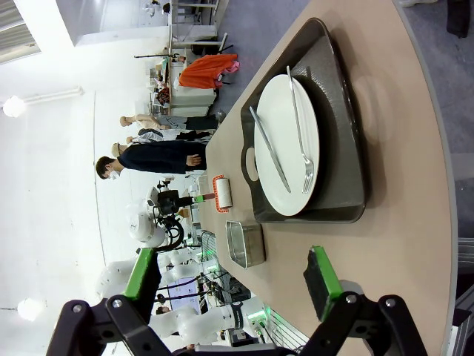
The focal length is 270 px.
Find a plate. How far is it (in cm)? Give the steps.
Pixel: (286, 144)
Edge pixels: (283, 74), (289, 215)
Size in pixels = sqrt((289 - 283)^2 + (215 - 74)^2) = 141 px
True size: about 25.6 cm
Distance = focal length * true size / size in pixels = 270 * 25.6 / 141 = 49.0 cm
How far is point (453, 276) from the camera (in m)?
0.193
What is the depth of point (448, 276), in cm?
19.7
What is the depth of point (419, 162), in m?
0.234
